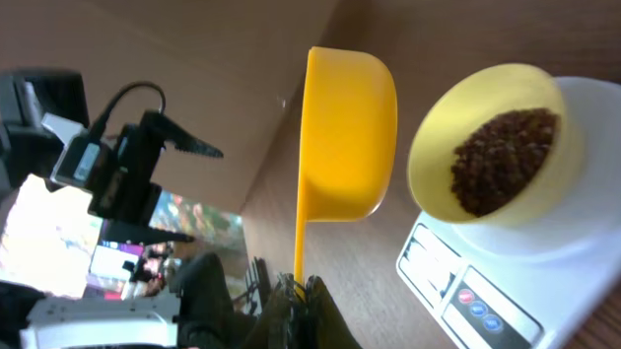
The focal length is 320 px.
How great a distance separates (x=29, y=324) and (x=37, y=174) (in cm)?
22.7

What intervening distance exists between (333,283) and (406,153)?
212mm

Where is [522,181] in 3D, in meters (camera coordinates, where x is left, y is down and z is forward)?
(-0.150, 0.005, 0.226)

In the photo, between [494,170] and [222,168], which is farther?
[222,168]

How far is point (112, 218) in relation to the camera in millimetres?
320

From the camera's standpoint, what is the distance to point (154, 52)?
2.824ft

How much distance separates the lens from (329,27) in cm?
91.9

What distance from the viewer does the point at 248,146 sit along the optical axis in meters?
1.018

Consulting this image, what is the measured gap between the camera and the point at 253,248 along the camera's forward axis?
0.819m

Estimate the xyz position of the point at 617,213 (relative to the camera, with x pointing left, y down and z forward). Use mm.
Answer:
(-176, 22, 185)

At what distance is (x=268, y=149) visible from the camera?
1.026 metres

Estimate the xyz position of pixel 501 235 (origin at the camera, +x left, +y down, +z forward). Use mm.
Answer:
(-140, 45, 236)

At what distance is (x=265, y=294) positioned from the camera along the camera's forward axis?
0.634m

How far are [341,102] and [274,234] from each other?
654 mm

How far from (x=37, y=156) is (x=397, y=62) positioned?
0.504 m

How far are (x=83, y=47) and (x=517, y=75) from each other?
0.983 meters

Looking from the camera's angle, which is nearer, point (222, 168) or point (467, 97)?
point (467, 97)

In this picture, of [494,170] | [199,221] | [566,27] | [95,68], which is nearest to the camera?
[494,170]

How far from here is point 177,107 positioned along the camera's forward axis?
924 millimetres

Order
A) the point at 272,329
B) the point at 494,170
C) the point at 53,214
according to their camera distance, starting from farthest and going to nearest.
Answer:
the point at 53,214, the point at 494,170, the point at 272,329

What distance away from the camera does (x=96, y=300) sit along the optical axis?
478 mm

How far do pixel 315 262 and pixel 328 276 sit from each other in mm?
52
